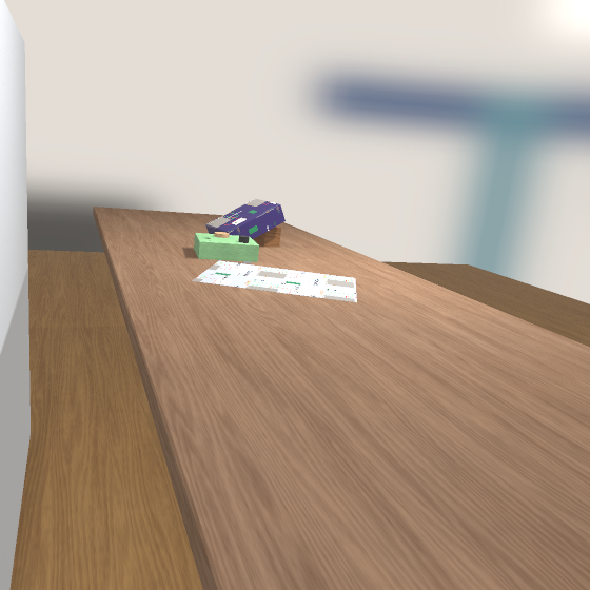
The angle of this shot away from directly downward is 76°.
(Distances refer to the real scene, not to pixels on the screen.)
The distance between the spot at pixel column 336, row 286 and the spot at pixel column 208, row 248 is 30.2 centimetres.
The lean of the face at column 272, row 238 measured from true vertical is 0°.
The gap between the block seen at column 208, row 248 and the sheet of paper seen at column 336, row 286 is 0.8 centimetres.
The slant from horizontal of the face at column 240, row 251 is 90°.
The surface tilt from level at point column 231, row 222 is 26°.
